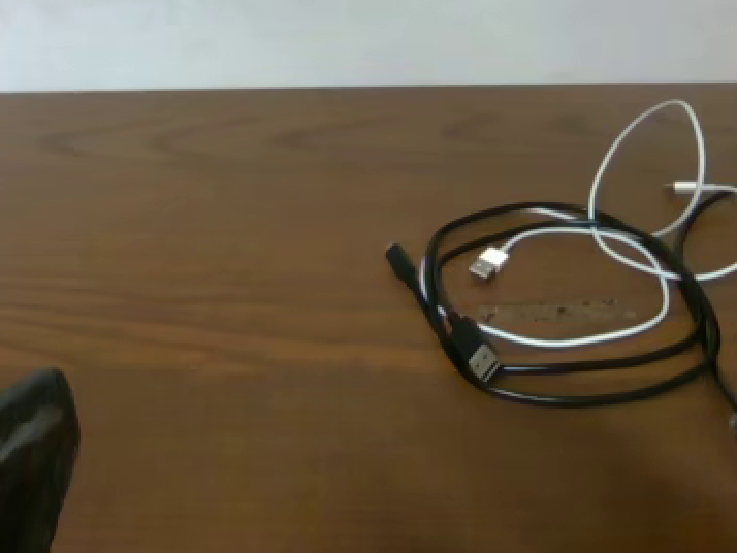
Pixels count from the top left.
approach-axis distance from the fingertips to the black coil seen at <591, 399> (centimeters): 17
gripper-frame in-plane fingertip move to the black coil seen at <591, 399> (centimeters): right 9 and down 14
